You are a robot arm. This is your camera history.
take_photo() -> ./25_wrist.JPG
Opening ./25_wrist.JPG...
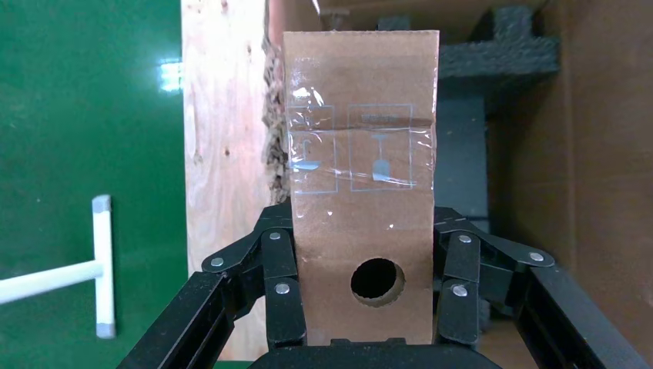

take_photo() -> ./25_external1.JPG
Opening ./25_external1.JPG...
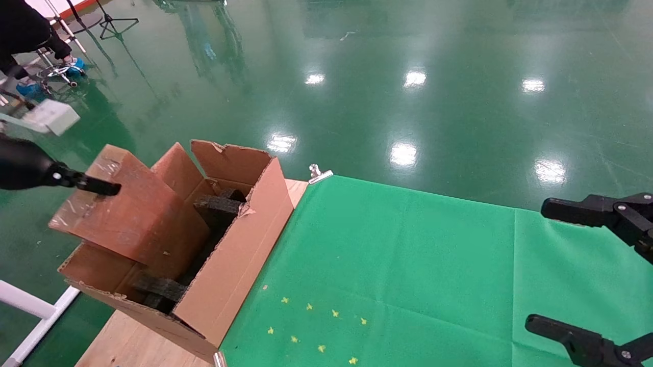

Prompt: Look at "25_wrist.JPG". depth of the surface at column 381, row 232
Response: 12.3 cm.

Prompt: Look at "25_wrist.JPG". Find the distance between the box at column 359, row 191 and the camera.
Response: 11.9 cm.

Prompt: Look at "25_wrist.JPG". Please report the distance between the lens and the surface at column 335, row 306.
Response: 12.9 cm.

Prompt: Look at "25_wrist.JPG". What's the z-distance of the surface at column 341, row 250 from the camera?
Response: 12.4 cm.

